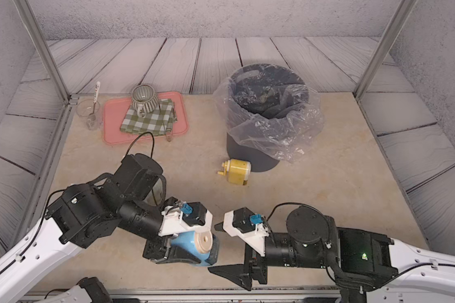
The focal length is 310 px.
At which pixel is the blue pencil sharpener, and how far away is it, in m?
(200, 243), 0.556 m
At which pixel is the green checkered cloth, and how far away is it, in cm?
(161, 121), 112.7 cm
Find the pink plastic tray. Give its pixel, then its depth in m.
(115, 109), 1.188 m
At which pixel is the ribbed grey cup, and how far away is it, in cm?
(145, 101), 111.2 cm
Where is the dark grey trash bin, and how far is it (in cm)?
(266, 103), 97.4 cm
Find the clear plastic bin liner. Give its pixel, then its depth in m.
(268, 105), 0.991 m
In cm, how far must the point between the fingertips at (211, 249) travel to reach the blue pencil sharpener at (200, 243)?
5.3
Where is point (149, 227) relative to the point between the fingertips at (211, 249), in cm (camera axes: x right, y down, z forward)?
-10.9, -6.5, -6.5
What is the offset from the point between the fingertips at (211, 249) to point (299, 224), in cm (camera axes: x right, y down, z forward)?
12.9, -8.9, -11.7
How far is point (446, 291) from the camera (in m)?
0.457
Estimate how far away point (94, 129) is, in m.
1.131
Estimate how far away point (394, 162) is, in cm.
106.9
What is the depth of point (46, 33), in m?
1.062
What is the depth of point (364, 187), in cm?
97.6
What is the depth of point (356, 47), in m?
1.113
